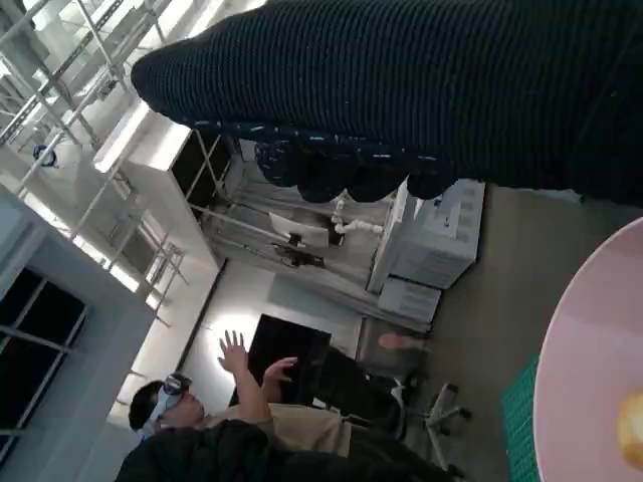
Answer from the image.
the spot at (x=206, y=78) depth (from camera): 96 mm
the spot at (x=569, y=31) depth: 71 mm
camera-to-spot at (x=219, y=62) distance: 95 mm
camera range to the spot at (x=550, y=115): 75 mm
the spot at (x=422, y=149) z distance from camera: 88 mm
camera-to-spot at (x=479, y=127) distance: 82 mm
